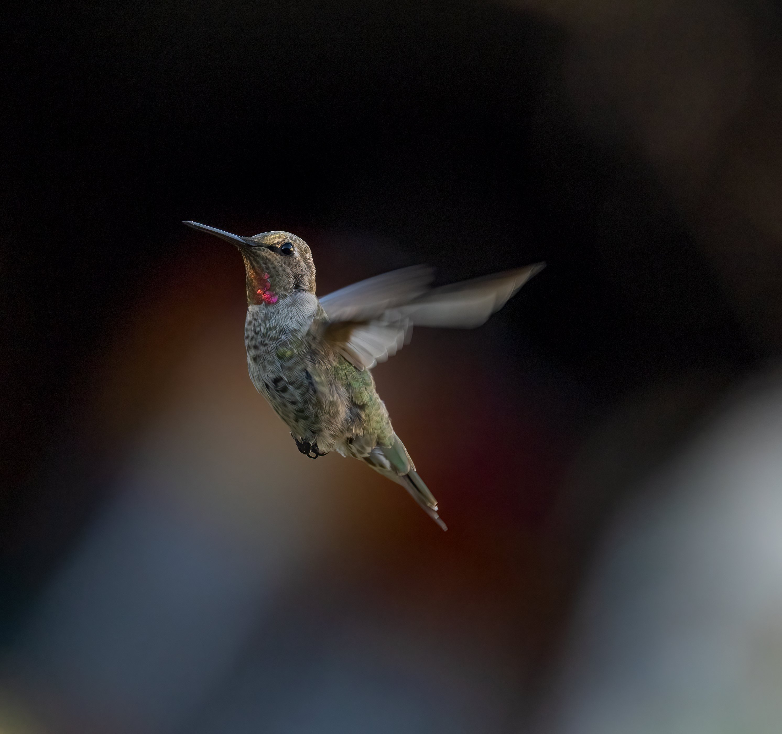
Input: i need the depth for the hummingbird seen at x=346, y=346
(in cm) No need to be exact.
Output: 18
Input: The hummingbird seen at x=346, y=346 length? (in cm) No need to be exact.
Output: 10
